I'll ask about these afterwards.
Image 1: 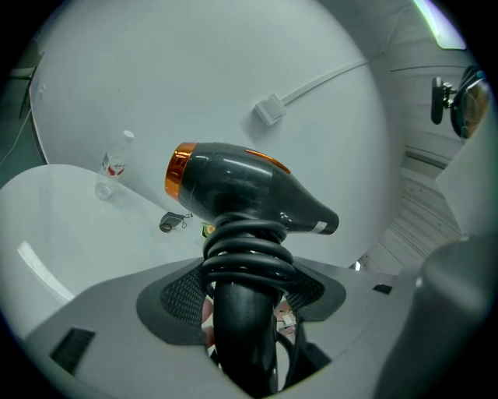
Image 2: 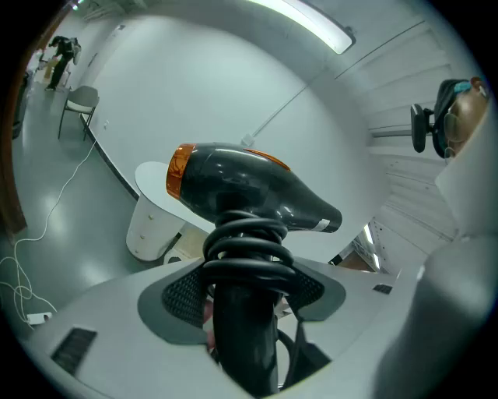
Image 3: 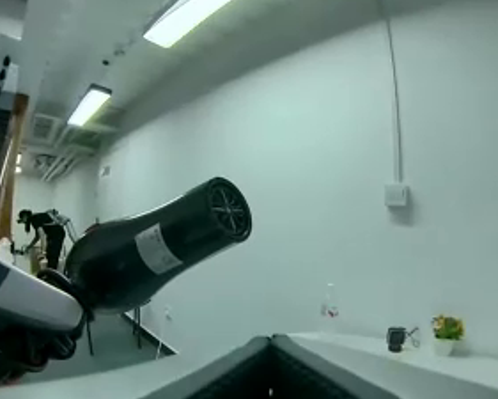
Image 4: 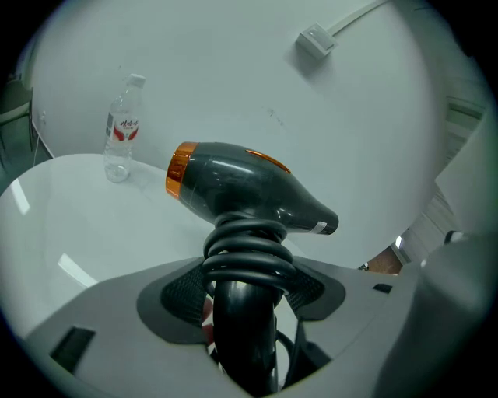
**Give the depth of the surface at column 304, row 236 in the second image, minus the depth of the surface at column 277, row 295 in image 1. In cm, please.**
122.3cm

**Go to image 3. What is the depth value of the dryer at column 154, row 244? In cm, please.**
15.9cm

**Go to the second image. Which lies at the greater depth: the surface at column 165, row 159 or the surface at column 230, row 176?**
the surface at column 165, row 159

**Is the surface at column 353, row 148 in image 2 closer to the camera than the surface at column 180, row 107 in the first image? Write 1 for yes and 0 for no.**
0

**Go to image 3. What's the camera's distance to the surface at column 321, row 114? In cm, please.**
126.8cm

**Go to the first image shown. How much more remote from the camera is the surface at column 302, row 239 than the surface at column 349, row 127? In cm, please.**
27.5cm

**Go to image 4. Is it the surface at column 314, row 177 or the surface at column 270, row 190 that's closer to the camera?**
the surface at column 270, row 190

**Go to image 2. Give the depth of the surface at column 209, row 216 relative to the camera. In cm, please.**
10.8cm

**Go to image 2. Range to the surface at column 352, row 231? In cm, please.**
135.4cm

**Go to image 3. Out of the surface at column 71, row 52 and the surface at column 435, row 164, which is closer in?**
the surface at column 435, row 164

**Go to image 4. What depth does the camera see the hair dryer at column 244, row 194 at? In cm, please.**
10.1cm

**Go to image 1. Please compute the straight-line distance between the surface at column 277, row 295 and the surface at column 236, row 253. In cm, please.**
5.3cm

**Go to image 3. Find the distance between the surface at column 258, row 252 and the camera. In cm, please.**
146.8cm

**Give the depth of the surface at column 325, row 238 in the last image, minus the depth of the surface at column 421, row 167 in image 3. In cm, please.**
-30.8cm

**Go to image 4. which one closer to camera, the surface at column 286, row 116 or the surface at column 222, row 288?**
the surface at column 222, row 288

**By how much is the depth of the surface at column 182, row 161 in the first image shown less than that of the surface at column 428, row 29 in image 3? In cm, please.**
81.1cm

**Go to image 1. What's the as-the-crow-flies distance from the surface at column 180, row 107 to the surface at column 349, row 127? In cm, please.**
75.4cm

